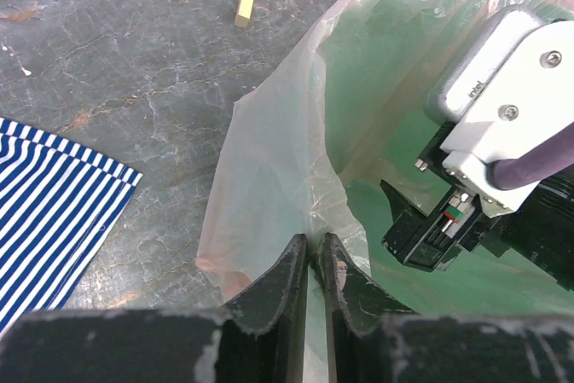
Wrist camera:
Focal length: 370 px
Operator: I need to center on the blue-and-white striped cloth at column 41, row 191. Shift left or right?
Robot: Left.
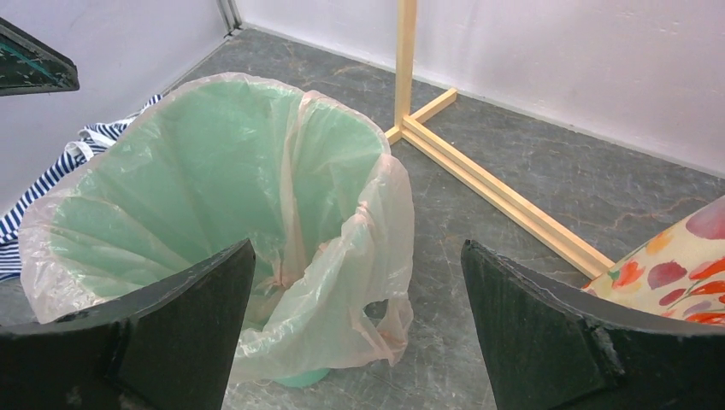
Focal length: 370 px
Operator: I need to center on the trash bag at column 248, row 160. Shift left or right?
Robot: Left.
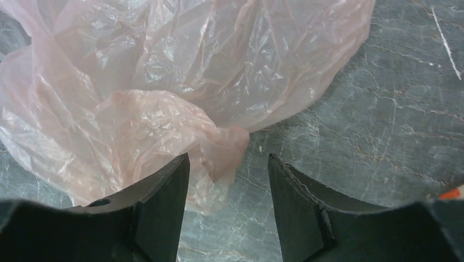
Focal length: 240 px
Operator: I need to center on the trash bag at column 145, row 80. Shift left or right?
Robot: Left.
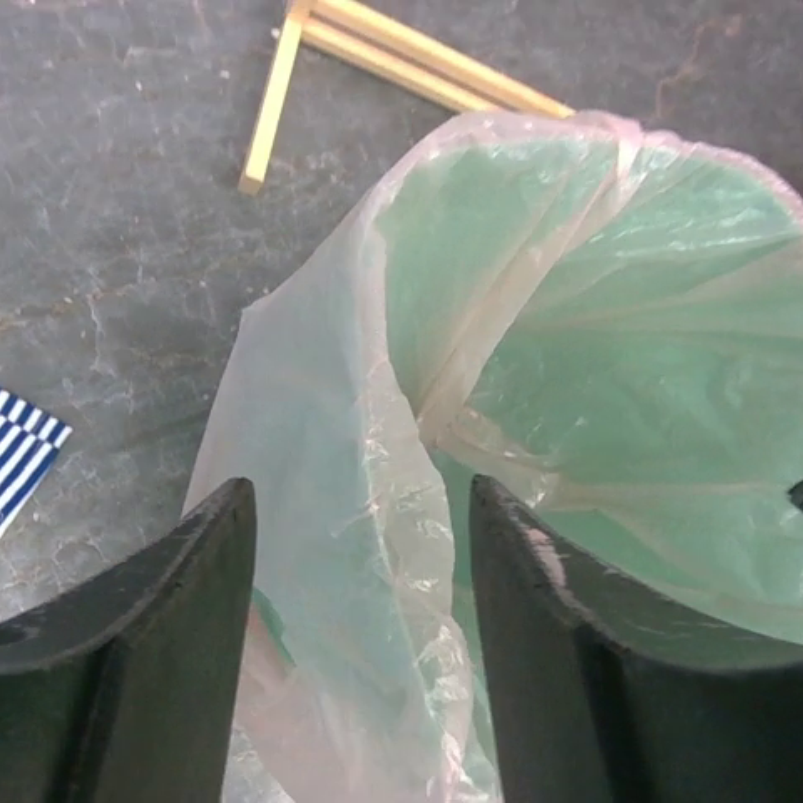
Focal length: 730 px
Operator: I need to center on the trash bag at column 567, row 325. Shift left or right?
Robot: Right.
